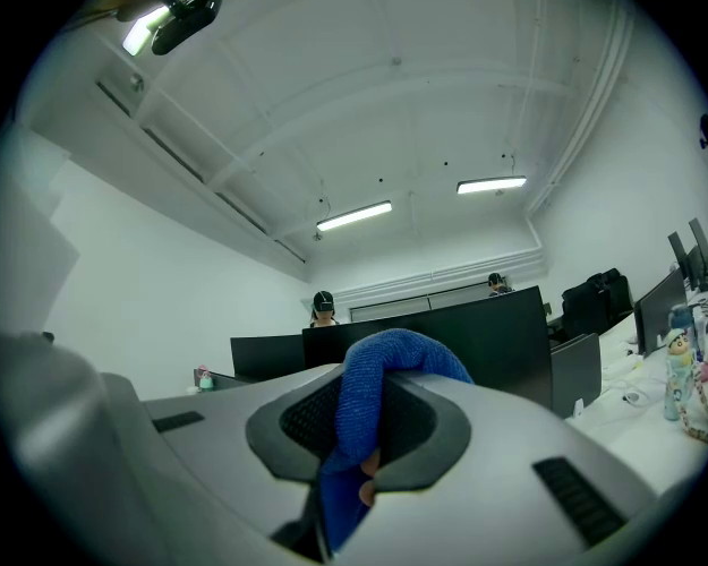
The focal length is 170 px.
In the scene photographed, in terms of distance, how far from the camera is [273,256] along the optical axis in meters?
3.20

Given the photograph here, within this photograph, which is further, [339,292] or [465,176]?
[339,292]

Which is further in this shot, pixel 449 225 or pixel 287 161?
pixel 449 225

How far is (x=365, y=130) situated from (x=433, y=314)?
2411 millimetres

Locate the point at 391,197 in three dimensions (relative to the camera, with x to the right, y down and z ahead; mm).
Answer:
(592, -1380, 2550)

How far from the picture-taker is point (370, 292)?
3.33 metres

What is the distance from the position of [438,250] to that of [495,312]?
3.12 meters

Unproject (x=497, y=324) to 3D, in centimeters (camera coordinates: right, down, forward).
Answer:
(30.3, 8.8, 29.0)

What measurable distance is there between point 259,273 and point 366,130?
8.490ft

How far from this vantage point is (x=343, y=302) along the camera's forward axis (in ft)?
12.29

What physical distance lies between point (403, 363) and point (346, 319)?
3.76m

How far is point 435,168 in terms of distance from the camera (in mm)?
2232

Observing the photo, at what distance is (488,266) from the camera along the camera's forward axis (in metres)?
2.61

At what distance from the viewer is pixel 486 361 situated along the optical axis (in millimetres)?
282

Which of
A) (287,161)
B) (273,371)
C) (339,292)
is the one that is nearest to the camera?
(273,371)

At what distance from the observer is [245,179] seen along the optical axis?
2.15 m

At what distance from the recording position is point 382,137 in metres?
1.82

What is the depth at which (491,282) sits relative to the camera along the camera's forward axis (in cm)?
195.7

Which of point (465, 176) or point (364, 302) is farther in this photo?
point (364, 302)

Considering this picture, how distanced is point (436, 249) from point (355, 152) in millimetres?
2217

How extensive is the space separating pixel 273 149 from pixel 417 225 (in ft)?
8.88

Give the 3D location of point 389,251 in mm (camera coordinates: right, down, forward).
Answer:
(713, -636, 3409)

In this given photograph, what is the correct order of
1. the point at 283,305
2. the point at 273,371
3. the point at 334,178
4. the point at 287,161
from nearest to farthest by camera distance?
the point at 273,371, the point at 287,161, the point at 334,178, the point at 283,305
